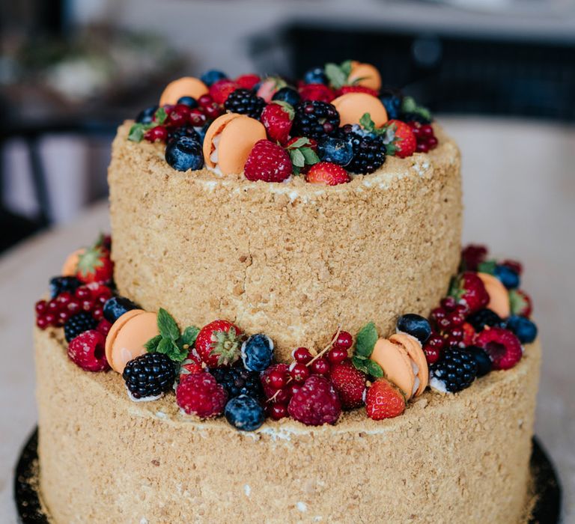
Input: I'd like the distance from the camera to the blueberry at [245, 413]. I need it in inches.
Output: 21 inches
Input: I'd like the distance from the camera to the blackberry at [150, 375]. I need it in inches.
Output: 21 inches
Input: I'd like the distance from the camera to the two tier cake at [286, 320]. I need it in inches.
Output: 22 inches
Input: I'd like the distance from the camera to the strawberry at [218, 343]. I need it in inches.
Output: 22 inches
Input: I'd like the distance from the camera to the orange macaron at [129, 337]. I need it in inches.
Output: 22 inches
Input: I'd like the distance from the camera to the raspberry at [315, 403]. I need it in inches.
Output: 21 inches
